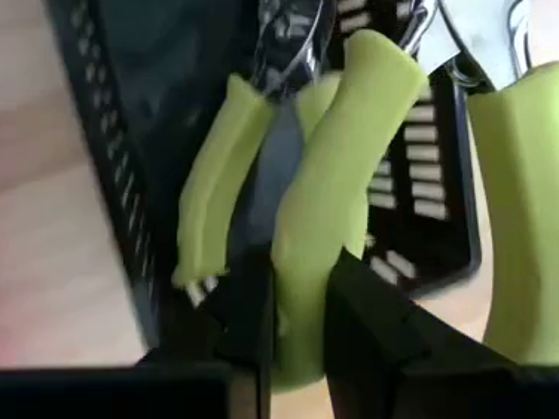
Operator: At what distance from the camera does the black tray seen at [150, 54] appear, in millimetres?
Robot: 167
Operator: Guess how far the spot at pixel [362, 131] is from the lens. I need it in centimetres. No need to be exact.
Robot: 9
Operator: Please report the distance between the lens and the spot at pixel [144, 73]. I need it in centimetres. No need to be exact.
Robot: 17
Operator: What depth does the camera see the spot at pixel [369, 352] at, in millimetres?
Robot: 71
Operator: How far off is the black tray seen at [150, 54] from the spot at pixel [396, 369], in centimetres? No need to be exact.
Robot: 14
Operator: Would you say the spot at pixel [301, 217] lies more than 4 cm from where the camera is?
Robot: yes
